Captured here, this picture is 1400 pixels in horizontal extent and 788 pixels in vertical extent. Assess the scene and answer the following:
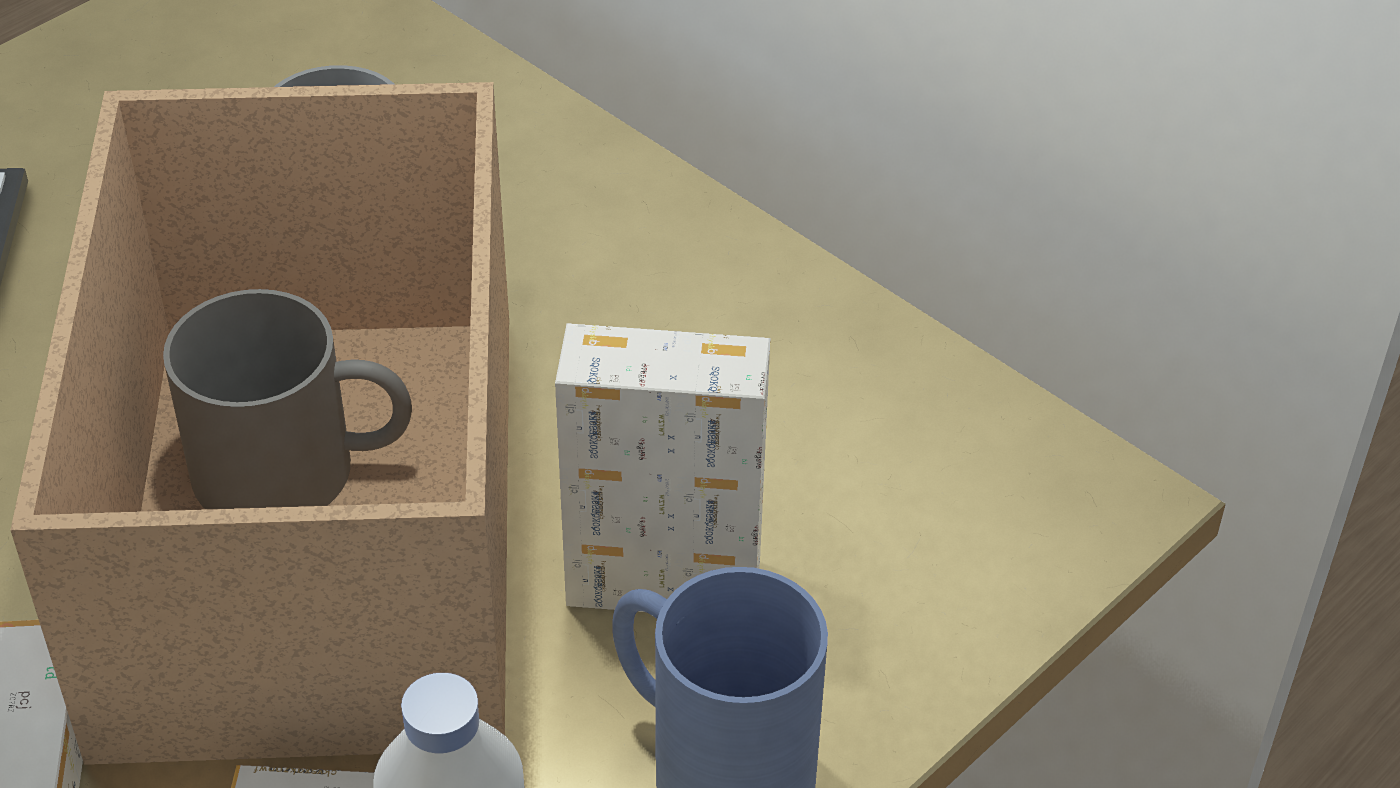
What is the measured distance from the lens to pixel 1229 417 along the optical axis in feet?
4.46

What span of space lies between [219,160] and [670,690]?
40.4 centimetres

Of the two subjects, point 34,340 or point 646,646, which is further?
point 34,340

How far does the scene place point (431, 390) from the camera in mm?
1248

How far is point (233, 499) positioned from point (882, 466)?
344 millimetres

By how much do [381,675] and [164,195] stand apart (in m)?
0.32

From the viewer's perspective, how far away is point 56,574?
975mm

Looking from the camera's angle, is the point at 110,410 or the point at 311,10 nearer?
the point at 110,410

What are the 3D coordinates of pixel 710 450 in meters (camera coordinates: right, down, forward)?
(0.005, 0.026, 1.053)

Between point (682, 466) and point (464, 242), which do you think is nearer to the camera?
point (682, 466)

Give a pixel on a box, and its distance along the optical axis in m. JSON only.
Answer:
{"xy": [658, 457], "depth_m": 1.059}

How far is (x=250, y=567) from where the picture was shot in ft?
3.21

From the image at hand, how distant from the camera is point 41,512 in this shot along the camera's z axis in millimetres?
974

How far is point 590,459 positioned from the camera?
106.5 centimetres

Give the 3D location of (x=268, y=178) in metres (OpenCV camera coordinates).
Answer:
(-0.230, -0.115, 1.200)

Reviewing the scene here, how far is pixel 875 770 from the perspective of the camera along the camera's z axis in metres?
1.08

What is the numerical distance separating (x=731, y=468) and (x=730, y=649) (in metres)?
0.09

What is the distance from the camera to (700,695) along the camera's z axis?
3.176 feet
